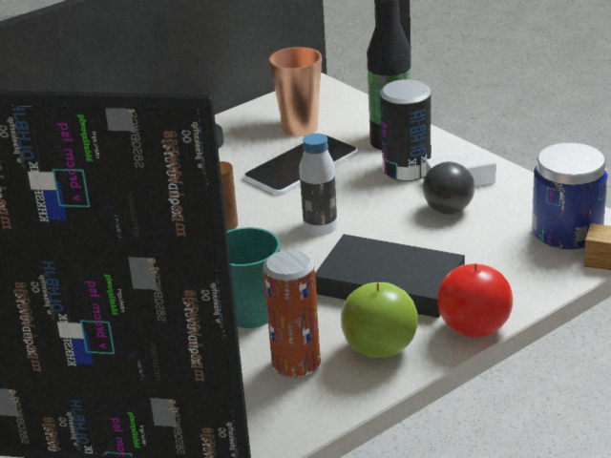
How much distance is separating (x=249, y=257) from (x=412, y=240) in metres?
0.229

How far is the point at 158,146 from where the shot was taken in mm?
958

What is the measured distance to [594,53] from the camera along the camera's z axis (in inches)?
147.74

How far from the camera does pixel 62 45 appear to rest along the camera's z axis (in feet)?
5.648

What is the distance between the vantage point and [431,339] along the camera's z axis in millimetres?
1431

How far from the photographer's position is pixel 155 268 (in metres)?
1.018

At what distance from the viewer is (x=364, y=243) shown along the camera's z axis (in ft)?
5.110

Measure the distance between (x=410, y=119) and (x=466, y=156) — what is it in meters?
0.095

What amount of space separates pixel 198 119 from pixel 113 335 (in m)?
0.221

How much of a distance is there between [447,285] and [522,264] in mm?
176

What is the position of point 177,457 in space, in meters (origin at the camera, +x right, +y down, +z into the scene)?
(-0.111, 0.198, 1.122)

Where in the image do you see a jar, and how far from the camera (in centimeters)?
[568,194], 152.1 centimeters

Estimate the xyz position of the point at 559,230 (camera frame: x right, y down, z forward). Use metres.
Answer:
(0.304, 0.002, 1.550)

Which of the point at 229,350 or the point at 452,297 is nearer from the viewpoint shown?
the point at 229,350

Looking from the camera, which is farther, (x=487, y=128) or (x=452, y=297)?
(x=487, y=128)

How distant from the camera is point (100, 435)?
3.685ft

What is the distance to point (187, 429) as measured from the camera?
43.42 inches

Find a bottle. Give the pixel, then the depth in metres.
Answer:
(318, 186), 1.590 metres

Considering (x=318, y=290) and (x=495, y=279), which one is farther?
(x=318, y=290)
